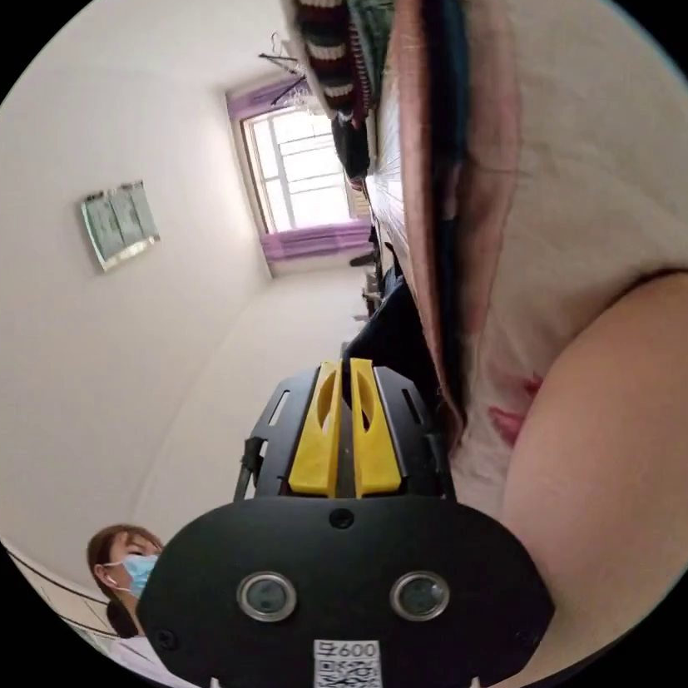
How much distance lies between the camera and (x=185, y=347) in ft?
10.417

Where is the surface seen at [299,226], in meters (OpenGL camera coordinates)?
(-1.090, 2.840, -5.268)

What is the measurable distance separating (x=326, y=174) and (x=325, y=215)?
968 millimetres

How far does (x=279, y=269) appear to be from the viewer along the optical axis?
19.336ft

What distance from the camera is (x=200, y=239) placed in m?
3.315

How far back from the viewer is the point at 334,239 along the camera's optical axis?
16.888 feet

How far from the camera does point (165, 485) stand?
7.198 ft

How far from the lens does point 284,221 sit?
527.0cm

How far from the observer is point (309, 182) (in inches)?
181.80

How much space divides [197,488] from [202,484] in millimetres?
87

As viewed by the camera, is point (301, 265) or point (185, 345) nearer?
point (185, 345)

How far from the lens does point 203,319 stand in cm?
358.4

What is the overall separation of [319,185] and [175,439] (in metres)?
5.634

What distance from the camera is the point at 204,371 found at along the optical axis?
366.4 cm

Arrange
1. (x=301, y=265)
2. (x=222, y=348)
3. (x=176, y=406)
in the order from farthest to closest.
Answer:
1. (x=301, y=265)
2. (x=222, y=348)
3. (x=176, y=406)

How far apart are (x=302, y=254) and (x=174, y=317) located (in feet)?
11.460

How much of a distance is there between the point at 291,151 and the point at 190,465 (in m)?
6.136

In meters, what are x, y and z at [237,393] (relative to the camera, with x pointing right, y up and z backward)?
(-1.561, -0.727, -3.235)

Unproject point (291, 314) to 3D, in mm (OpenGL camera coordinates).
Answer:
(-1019, 558, -4487)

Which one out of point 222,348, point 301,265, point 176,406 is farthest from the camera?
point 301,265

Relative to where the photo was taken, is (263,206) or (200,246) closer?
(200,246)

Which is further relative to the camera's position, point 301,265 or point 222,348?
point 301,265

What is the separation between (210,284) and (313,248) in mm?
2637
